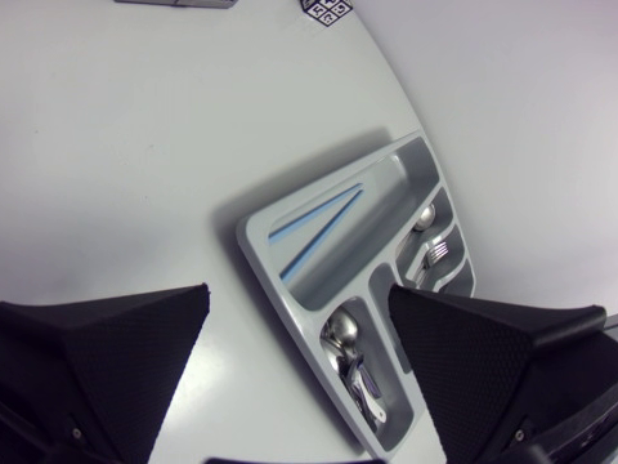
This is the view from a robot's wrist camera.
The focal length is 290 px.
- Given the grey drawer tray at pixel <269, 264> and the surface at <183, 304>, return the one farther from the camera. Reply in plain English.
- I'd go with the grey drawer tray at pixel <269, 264>.
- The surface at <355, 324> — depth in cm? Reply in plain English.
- Maybe 25.0 centimeters.
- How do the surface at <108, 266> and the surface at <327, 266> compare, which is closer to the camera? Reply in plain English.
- The surface at <108, 266>, I think.
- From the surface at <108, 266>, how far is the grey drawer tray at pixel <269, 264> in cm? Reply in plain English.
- I'd say 10.2 centimeters.
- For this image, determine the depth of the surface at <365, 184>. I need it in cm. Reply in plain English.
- Looks like 35.6 centimeters.
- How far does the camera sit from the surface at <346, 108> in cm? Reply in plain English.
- The surface at <346, 108> sits about 37.6 centimeters away.
